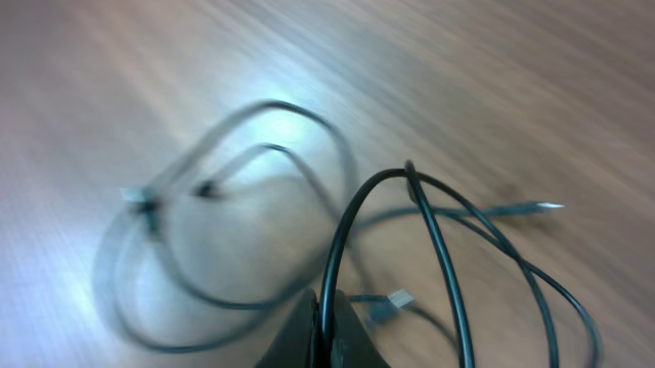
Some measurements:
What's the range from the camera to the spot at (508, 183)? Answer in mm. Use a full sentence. The spot at (508, 183) sits 239 millimeters from the camera.
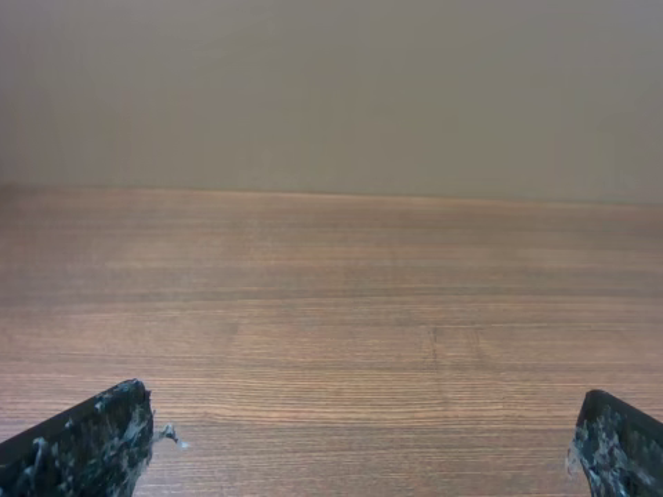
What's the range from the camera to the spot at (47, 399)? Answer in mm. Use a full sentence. The spot at (47, 399) sits 318 millimeters from the camera.
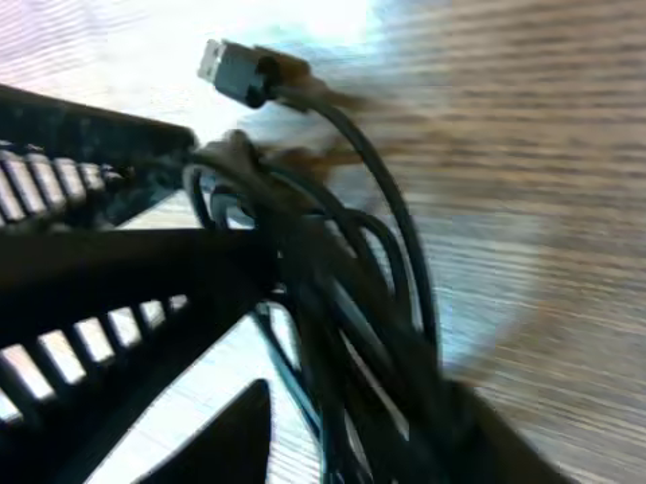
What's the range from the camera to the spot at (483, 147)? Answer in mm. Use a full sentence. The spot at (483, 147) sits 103 millimeters from the camera.
